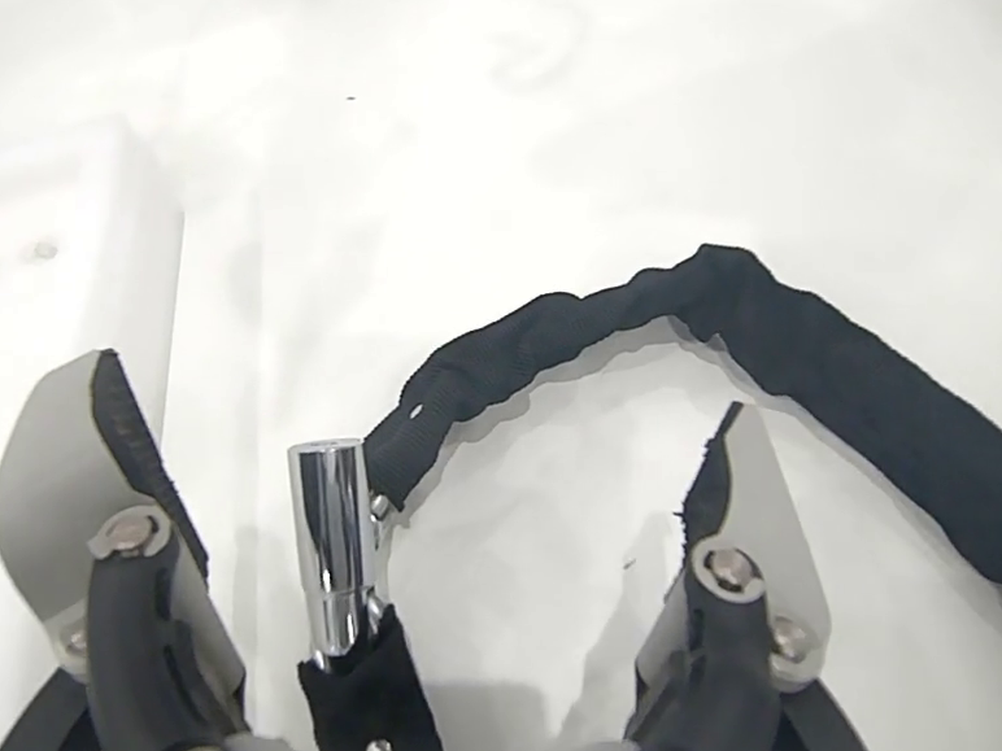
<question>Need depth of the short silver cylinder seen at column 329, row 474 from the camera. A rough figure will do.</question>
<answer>~14 cm</answer>
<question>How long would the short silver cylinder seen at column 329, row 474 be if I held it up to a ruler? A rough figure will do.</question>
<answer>~5 cm</answer>
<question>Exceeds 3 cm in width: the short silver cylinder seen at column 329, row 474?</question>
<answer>No</answer>
